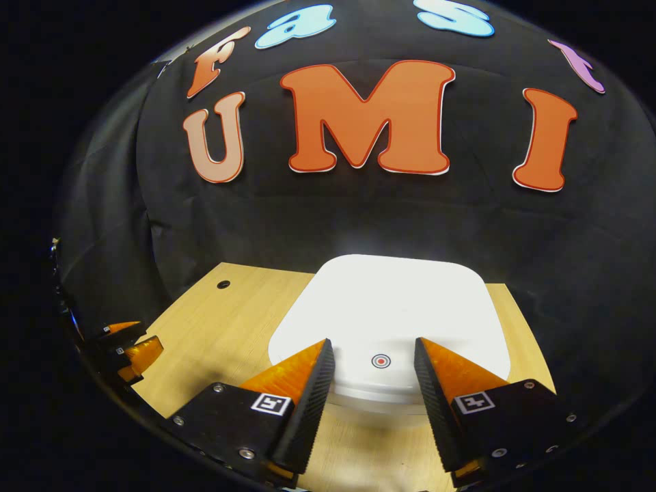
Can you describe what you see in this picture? A wide-angle view shows two gripper fingers with orange parts in front of a smooth white object on a table, with colourful letters spelling "Fast UMI" on a black backdrop behind it.
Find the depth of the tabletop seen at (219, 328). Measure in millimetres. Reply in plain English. The depth is 535 millimetres.
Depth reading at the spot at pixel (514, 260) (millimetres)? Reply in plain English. It's roughly 427 millimetres from the lens.
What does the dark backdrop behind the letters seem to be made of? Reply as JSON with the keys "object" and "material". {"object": "dark backdrop", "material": "fabric"}
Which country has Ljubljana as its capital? Slovenia
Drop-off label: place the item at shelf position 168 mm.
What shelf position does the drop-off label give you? The label gives a shelf position of 168 mm.
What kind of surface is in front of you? It is a light-coloured tabletop with a wood-grain look.
